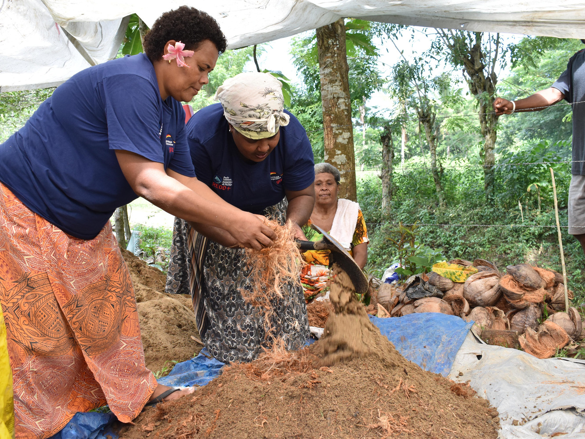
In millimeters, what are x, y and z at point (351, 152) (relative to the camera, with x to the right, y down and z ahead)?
(527, -601, 3937)

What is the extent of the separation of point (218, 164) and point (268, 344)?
1.02 m

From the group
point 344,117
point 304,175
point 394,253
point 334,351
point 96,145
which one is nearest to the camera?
point 96,145

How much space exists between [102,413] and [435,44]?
7.92 meters

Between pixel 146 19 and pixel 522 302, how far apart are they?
3.27 m

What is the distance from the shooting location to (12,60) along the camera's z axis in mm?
4011

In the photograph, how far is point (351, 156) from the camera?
13.0ft

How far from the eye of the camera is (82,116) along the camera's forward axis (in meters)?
1.58

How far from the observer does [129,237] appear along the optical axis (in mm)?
6207

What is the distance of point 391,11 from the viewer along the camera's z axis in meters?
3.05

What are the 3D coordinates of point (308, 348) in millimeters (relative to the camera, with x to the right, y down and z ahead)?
(78, 619, 2102)

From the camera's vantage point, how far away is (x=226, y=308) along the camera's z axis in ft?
8.13

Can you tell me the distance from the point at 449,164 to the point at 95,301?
357 inches

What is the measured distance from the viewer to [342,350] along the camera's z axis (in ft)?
6.38

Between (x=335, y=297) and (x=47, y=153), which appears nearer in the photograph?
(x=47, y=153)

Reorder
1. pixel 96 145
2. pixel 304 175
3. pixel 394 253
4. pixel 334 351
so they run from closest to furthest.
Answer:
pixel 96 145 < pixel 334 351 < pixel 304 175 < pixel 394 253

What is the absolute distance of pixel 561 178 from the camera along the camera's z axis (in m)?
6.43

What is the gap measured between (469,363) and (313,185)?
4.35ft

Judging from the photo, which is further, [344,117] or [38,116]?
[344,117]

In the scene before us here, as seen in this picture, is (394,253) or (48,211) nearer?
(48,211)

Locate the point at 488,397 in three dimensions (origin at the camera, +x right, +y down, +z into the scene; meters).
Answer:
(0.92, 0.84, 2.06)

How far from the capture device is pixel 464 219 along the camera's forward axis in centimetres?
748

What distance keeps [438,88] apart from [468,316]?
6384 mm
